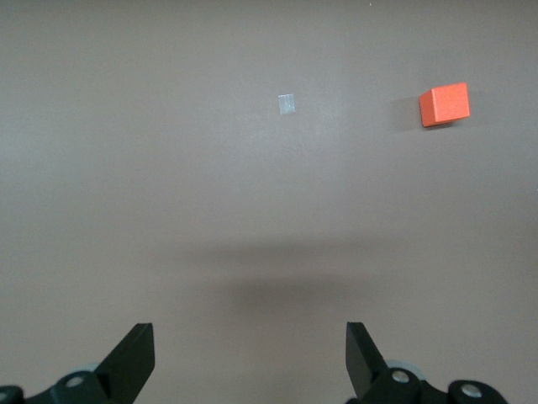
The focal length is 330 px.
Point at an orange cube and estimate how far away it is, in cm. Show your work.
Position in the image: (444, 105)
Endpoints: (440, 86), (448, 123)
Span in pixels = sqrt((448 - 440)^2 + (123 - 86)^2) = 38 px
Physical span: about 5.5 cm
Depth = focal length * physical span / span in pixels = 330 * 5.5 / 38 = 47.8 cm
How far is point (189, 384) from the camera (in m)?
0.573
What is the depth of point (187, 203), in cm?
54.7
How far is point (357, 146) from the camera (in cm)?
52.4
